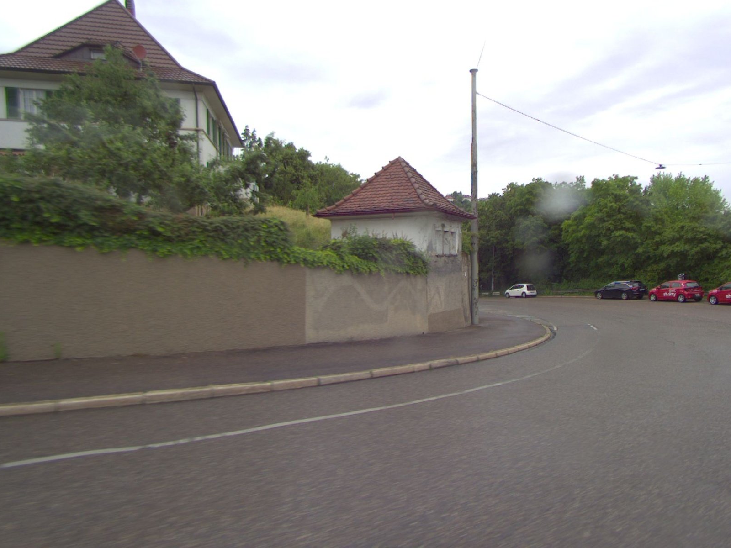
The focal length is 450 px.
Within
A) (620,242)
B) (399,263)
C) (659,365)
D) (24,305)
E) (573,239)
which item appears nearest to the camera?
(24,305)

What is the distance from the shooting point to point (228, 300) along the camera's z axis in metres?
8.98

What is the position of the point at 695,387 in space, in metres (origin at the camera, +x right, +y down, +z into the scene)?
(5.21, 1.71, 6.75)

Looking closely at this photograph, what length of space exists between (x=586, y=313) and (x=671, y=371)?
18.1 meters

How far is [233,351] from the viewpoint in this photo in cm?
891

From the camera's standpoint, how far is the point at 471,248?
755 inches

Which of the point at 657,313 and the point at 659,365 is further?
the point at 657,313

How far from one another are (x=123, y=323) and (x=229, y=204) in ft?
20.8

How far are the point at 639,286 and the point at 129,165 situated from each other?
36488 millimetres

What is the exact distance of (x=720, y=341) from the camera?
12.1m

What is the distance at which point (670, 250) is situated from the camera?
35.8 meters

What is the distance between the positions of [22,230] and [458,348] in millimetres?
8453

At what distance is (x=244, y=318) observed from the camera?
9162 mm

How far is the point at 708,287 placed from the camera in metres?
27.5

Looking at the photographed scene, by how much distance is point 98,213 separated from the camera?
7741mm

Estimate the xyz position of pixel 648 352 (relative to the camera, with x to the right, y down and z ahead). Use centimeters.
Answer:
(699, 186, 1066)

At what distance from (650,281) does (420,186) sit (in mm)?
31451

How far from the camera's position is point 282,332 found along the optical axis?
9.75 metres

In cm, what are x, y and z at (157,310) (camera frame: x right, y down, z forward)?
(-362, 61, 816)

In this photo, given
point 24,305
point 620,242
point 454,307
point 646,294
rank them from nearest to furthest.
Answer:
point 24,305 → point 454,307 → point 646,294 → point 620,242

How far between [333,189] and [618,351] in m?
55.9

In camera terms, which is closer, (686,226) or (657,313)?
(657,313)
